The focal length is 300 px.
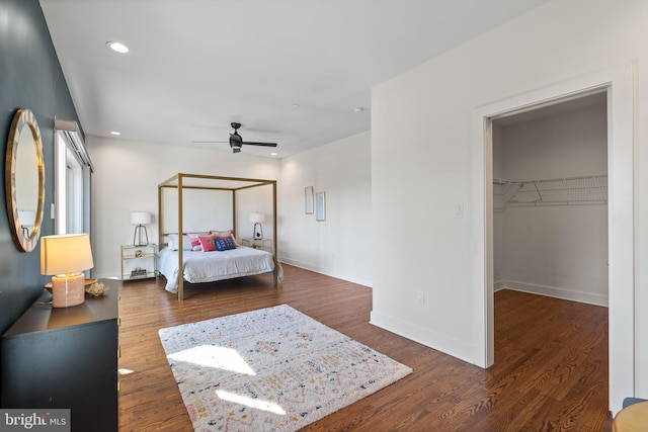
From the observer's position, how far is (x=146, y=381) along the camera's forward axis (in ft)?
7.47

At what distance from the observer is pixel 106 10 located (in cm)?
211

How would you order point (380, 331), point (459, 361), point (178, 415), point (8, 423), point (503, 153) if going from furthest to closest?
point (503, 153) > point (380, 331) > point (459, 361) > point (178, 415) > point (8, 423)

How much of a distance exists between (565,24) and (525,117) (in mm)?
2851

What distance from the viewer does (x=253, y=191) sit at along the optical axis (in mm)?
7199

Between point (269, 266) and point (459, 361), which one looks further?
point (269, 266)

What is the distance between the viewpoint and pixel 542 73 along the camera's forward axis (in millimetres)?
2117

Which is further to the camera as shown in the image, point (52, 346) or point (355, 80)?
point (355, 80)

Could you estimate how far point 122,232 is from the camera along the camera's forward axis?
5.62 m

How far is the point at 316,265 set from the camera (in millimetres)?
6477

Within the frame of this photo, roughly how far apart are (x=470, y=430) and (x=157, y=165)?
632 centimetres

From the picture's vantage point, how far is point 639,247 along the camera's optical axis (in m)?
1.70

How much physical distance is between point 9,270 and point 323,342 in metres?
2.30

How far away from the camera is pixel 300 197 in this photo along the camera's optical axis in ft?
22.9

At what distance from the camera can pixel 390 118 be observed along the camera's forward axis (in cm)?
323

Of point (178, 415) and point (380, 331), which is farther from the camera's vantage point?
point (380, 331)

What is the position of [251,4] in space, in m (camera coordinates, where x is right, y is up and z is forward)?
(-0.49, 1.44, 2.06)

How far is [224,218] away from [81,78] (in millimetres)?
3917

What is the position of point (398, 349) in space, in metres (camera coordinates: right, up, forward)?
(0.68, -1.23, 2.79)

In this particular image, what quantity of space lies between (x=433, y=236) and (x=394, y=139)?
1103mm

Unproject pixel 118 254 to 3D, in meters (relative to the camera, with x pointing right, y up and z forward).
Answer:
(-3.76, -0.71, 5.57)

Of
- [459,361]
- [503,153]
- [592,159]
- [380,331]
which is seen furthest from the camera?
[503,153]

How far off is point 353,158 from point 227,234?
296 cm
